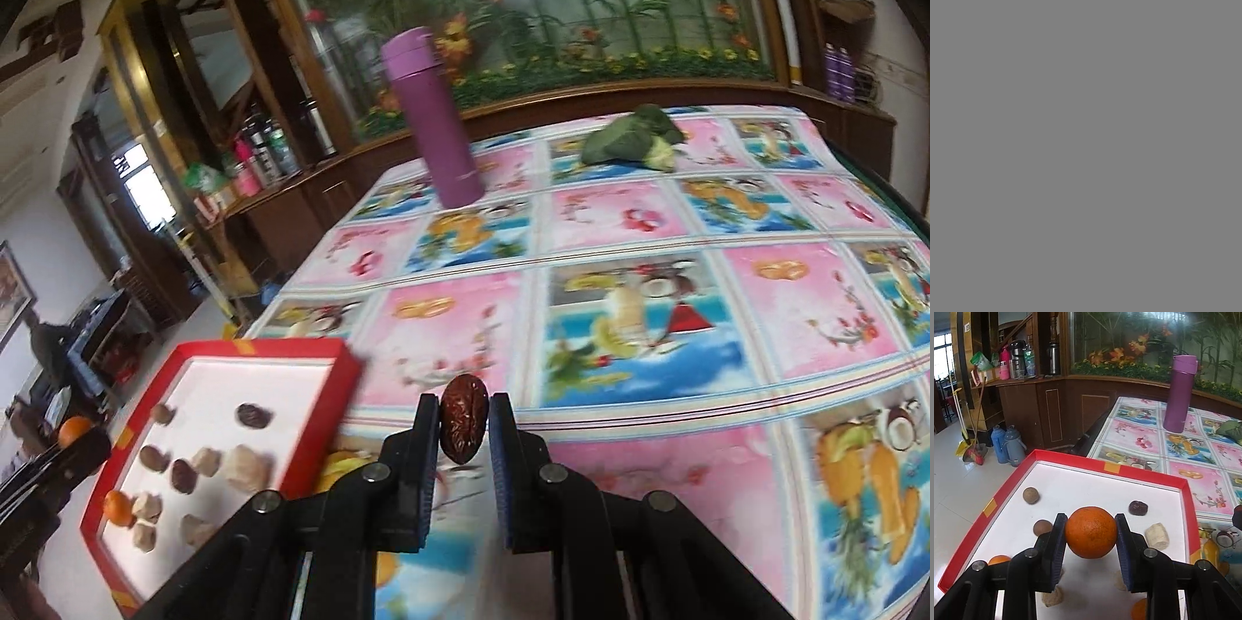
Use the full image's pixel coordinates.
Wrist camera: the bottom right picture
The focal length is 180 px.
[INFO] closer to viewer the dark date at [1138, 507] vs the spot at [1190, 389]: dark date at [1138, 507]
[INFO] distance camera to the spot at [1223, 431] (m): 0.457
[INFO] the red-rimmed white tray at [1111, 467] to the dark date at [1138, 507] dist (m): 0.084
